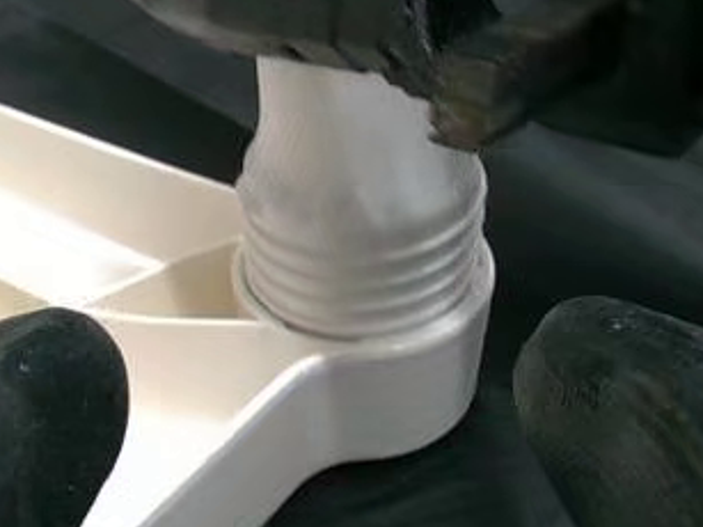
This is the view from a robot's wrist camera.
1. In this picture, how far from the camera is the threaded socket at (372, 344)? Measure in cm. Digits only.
17.3
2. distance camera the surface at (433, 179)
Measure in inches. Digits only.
6.4
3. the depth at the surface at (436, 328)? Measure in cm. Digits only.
17.6
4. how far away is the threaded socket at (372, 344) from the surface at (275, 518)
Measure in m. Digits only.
0.039
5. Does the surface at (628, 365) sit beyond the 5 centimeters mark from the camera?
yes
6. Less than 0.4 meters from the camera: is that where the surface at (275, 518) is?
yes
